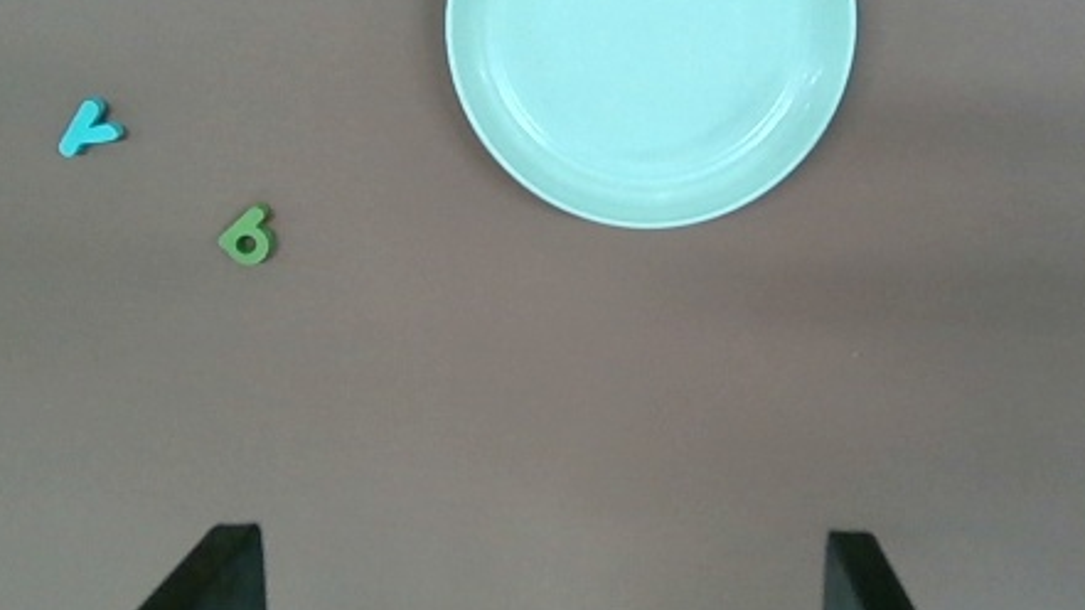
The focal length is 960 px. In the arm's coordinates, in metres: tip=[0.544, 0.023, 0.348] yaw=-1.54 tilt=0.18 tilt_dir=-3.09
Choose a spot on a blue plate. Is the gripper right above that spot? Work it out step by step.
Blue plate: pixel (650, 6)
Where the gripper would land: (585, 129)
Offset right in the image ≈ 0.033 m
Offset up in the image ≈ 0.063 m
Image right, in the arm's axes = (cos(yaw), sin(yaw)) = (cos(-1.54), sin(-1.54)) = (0.031, -1.000)
Image up, in the arm's axes = (-sin(yaw), cos(yaw)) = (1.000, 0.031)
Move = offset right × image right + offset up × image up = 0.033 × (0.031, -1.000) + 0.063 × (1.000, 0.031) = (0.064, -0.031) m
New position = tip + move = (0.544, 0.023) + (0.064, -0.031) = (0.608, -0.008) m
Distance to move = √(0.064² + (-0.031)²) = 0.071 m
Lined up (within 0.02 m)? 0.071 ≥ 0.02, so no
